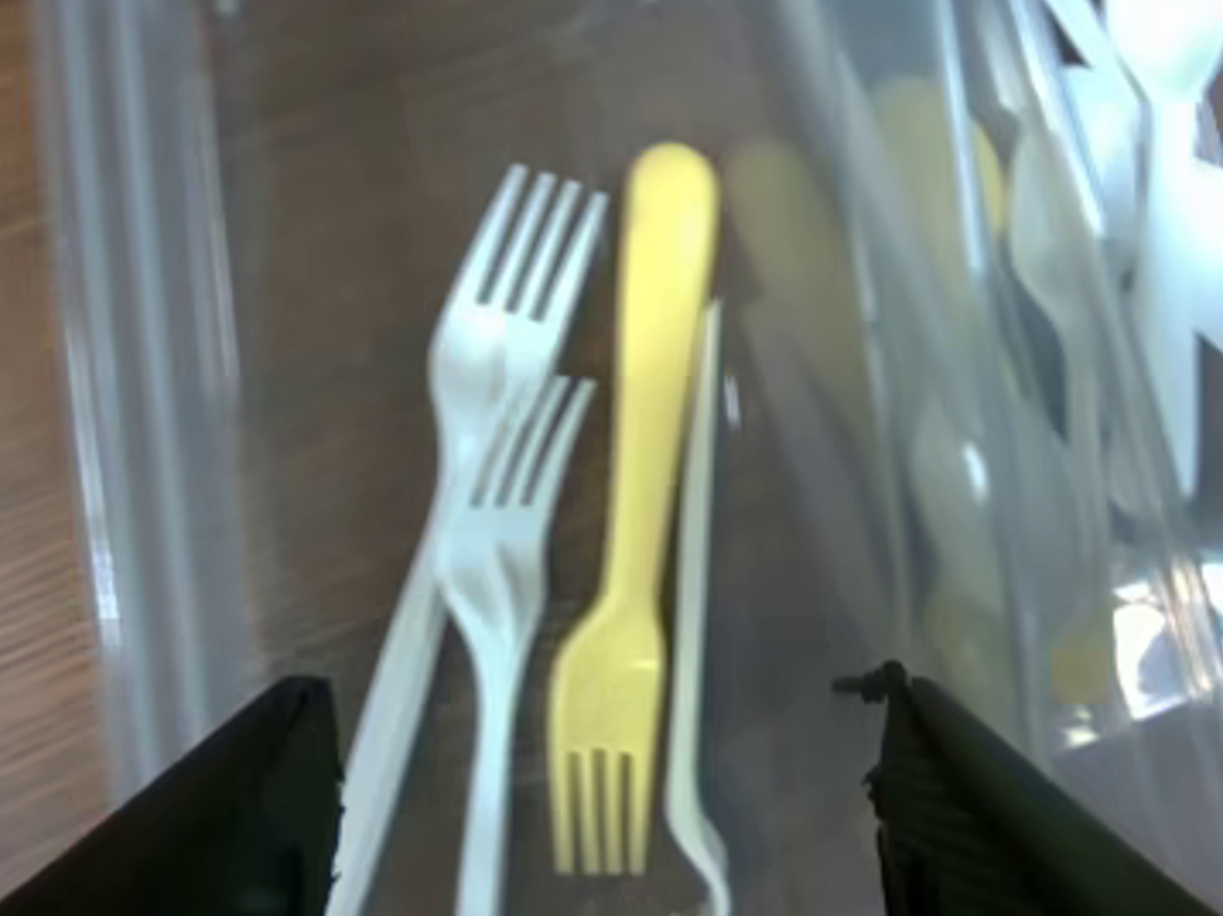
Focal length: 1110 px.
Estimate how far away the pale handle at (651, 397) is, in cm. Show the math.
Physical span ≈ 10.6 cm
Opposite edges: (627, 605), (680, 147)
Span in pixels = sqrt((680 - 627)^2 + (605 - 147)^2) = 461 px
Depth = focal length * physical span / span in pixels = 1110 * 10.6 / 461 = 25.5 cm
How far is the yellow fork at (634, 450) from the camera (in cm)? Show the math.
Physical span ≈ 16.7 cm
Opposite edges: (589, 872), (668, 145)
Span in pixels = sqrt((668 - 589)^2 + (872 - 145)^2) = 731 px
Depth = focal length * physical span / span in pixels = 1110 * 16.7 / 731 = 25.4 cm
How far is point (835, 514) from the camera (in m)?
0.270
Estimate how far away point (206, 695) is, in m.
0.235
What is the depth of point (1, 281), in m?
0.232
